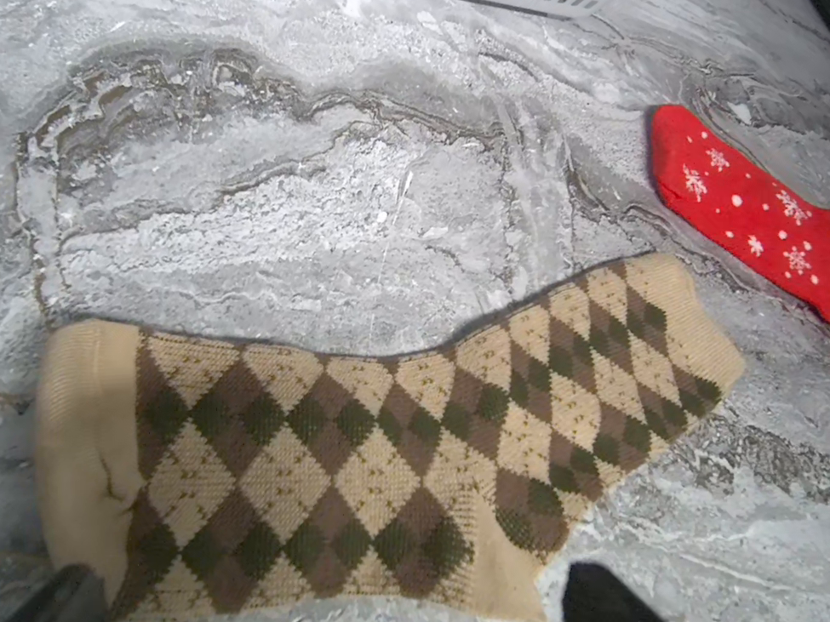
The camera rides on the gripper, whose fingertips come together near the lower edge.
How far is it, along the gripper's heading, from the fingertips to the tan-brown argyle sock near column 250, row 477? 7.3 cm
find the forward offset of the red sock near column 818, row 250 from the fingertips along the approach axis 25.3 cm
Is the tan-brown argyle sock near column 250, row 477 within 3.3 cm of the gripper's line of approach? no
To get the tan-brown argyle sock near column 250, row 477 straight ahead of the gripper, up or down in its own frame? down
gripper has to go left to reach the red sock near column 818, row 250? no
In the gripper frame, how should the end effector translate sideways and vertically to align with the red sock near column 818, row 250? right: 29.0 cm, then down: 5.2 cm
